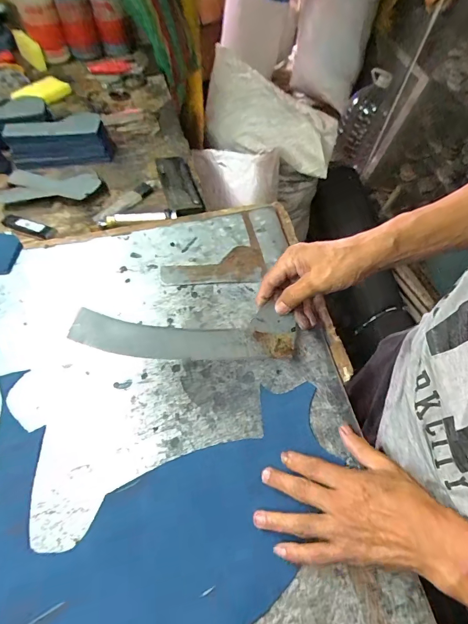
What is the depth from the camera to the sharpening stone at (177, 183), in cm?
63.4
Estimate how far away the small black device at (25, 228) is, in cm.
56.4
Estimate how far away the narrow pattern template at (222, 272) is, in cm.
51.8
